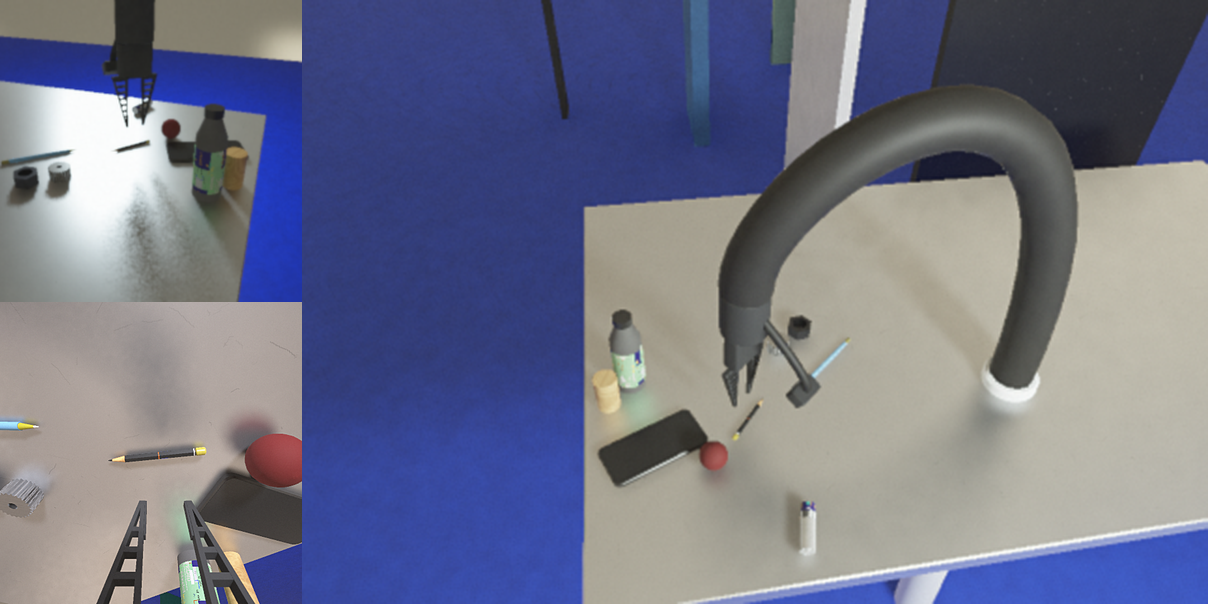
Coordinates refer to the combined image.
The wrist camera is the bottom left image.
(1) Check whether the end effector's approach axis comes within 5 centimeters of the ball at pixel (278, 460).
(a) No
(b) Yes
Solution: (a) No
(2) Check whether the end effector's approach axis comes within 3 centimeters of the pencil at pixel (161, 455).
(a) Yes
(b) No
Solution: (a) Yes
(3) Should the TCP slide left or right to align with the gear at pixel (19, 497)?
(a) left
(b) right
Solution: (a) left
(4) Is the phone at pixel (266, 509) positioned to the left or right of the gripper in this frame?
(a) left
(b) right
Solution: (b) right
(5) Hand frame: the phone at pixel (266, 509)'s up/down offset from the tool axis?
(a) up 6 centimeters
(b) down 6 centimeters
Solution: (b) down 6 centimeters
